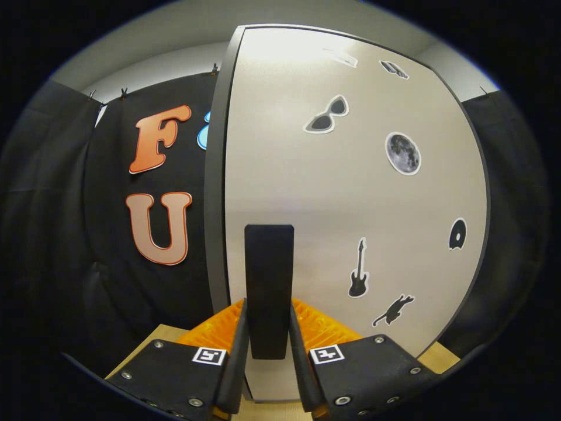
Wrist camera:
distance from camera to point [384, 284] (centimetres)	14
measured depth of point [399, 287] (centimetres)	14
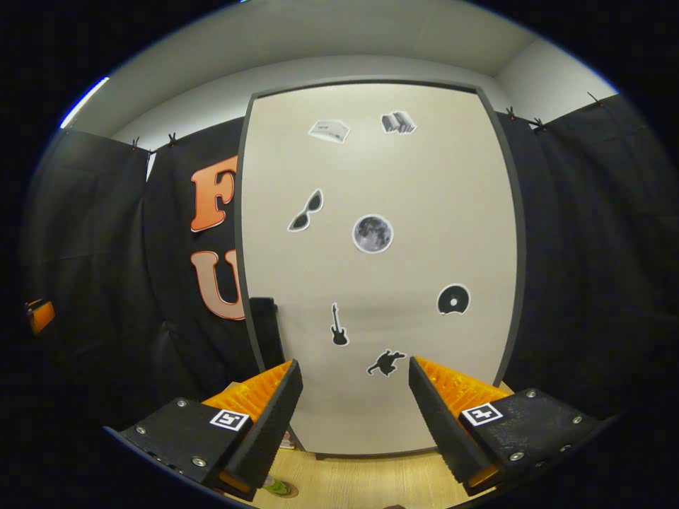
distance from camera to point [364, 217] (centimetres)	25
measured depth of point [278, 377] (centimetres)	12
